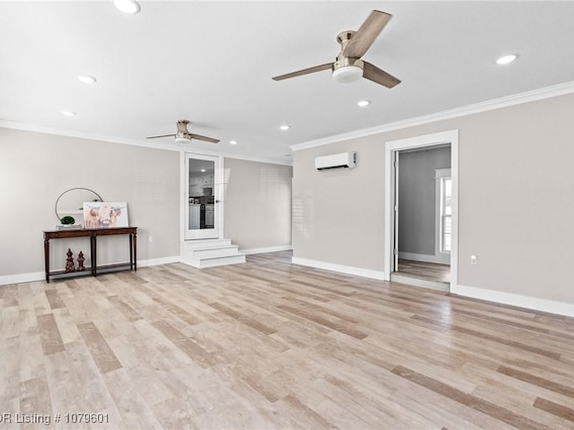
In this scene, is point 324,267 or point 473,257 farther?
point 324,267

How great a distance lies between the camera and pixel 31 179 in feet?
15.6

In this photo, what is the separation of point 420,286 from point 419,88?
2880 millimetres

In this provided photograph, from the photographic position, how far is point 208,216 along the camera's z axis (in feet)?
23.4

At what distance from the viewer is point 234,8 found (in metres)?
2.02

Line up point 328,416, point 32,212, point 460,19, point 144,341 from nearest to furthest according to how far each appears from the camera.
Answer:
1. point 328,416
2. point 460,19
3. point 144,341
4. point 32,212

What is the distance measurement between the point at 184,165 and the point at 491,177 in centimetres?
568

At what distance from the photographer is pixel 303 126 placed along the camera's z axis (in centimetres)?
501

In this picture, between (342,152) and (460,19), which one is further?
(342,152)

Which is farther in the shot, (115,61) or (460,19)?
(115,61)

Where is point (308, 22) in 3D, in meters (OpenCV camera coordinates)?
(0.16, -1.43, 2.20)

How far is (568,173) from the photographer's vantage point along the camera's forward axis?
11.3ft

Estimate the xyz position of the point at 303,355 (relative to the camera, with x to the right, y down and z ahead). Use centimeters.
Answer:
(13, 114, 241)

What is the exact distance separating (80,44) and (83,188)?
3.60 meters

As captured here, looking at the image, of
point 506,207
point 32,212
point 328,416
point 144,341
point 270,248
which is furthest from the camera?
point 270,248

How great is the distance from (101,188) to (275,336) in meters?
4.64

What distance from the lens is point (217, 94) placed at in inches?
139

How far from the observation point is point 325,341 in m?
2.67

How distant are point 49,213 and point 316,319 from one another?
15.9ft

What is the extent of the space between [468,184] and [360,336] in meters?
2.74

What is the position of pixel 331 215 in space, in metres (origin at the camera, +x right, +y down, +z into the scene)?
(0.87, 0.01, 5.83)

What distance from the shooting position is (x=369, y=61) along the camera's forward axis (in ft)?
9.26

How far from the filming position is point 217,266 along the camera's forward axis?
606 centimetres
